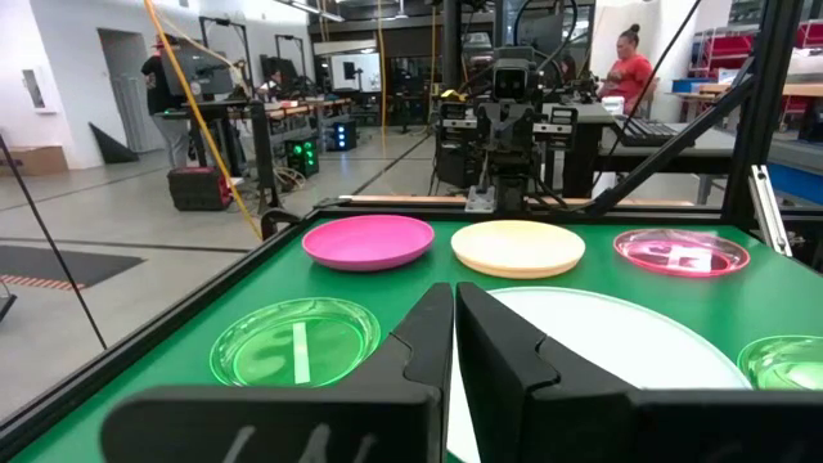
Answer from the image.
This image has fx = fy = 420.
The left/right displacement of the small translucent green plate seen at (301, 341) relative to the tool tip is 124 mm left.
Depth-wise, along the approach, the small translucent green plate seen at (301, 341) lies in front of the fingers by 257 mm.
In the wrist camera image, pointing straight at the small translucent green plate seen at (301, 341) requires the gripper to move down.
